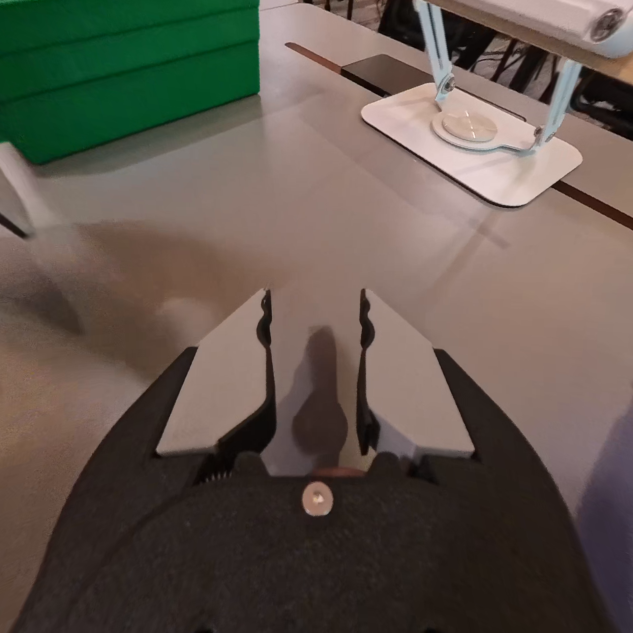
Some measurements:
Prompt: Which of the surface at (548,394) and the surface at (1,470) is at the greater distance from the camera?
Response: the surface at (548,394)

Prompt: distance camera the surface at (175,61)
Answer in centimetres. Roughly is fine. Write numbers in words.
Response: twenty-seven centimetres

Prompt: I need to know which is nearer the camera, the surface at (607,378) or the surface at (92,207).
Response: the surface at (607,378)

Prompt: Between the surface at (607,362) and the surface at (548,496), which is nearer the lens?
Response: the surface at (548,496)

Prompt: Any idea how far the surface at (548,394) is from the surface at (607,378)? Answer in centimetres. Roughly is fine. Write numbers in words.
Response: five centimetres

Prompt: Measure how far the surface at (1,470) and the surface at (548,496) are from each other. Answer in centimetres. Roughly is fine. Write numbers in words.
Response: twenty-three centimetres

